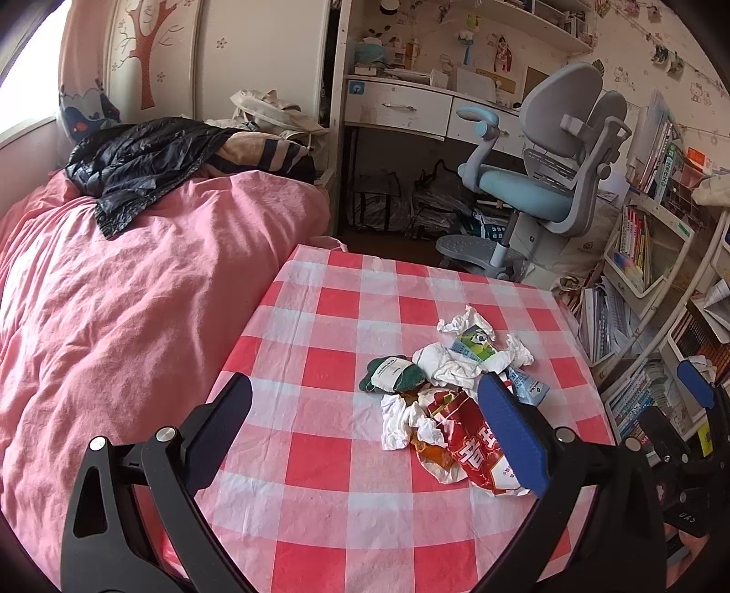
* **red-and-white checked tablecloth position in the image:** 329,364
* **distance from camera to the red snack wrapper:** 204 mm.
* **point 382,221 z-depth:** 1404 mm.
